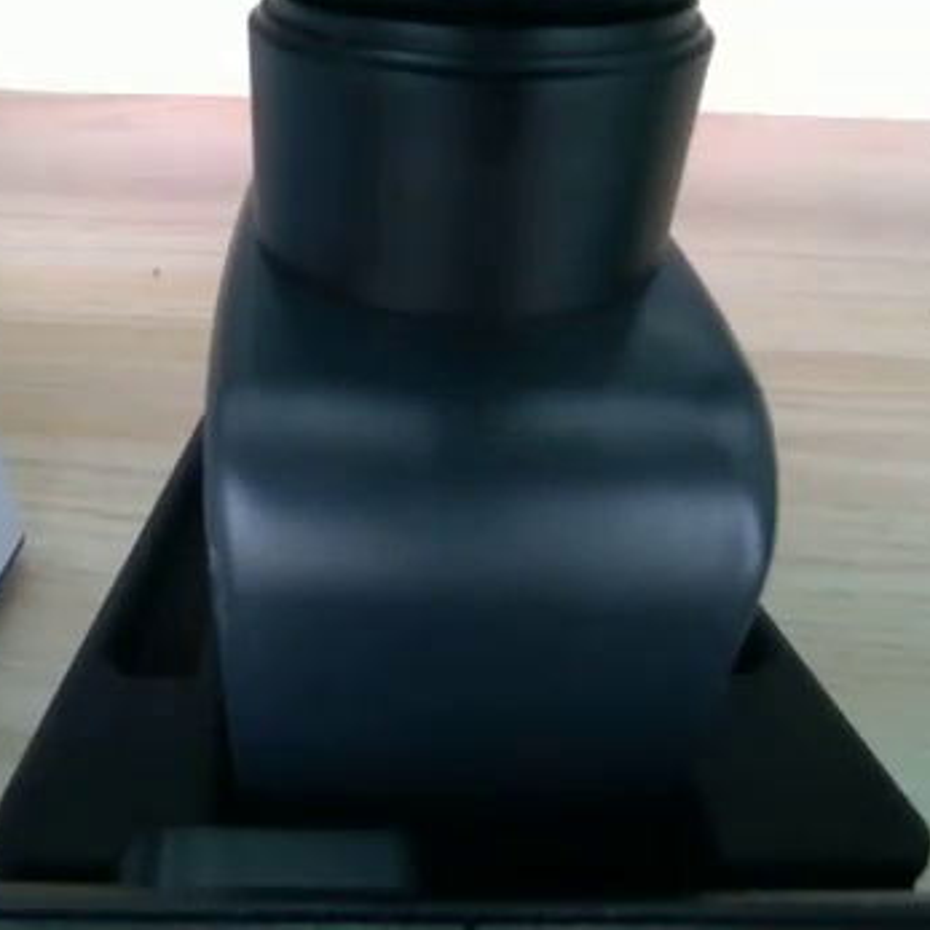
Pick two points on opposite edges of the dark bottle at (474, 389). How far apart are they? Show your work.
True size ≈ 3.7 cm
Edge pixels: (210, 389), (757, 389)
Apparent size = 757 - 210 = 547 px
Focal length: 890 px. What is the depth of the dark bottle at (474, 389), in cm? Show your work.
Distance = focal length * true size / apparent size = 890 * 3.7 / 547 = 6.0 cm
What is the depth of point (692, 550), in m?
0.057
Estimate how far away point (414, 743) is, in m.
0.066
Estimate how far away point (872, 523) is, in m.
0.202
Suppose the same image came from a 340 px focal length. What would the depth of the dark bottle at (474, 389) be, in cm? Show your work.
Distance = focal length * true size / apparent size = 340 * 3.7 / 547 = 2.3 cm
